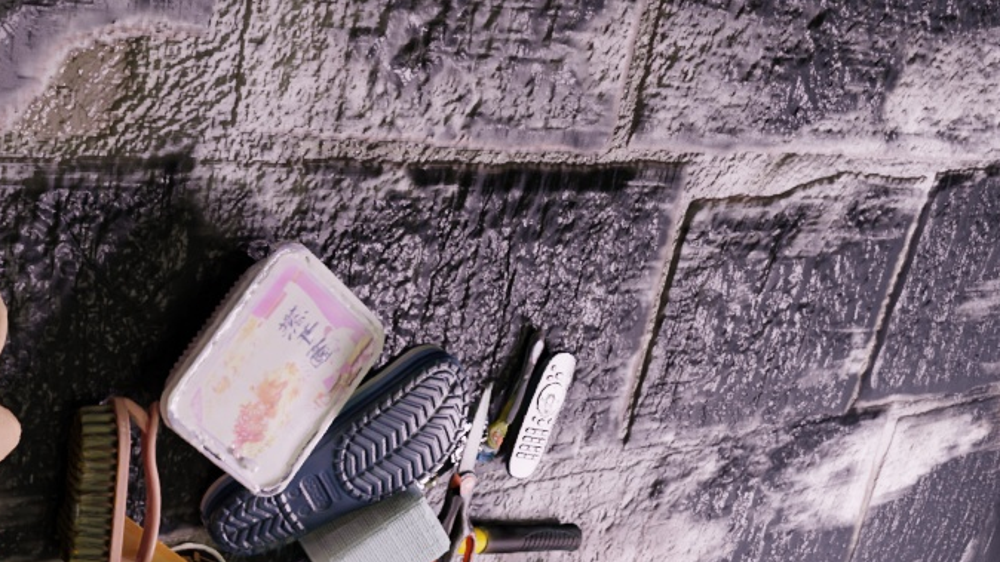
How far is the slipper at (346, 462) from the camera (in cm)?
115.0
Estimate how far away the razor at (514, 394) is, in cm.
131.7
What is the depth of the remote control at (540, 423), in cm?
134.7
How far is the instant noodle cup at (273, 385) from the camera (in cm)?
106.9
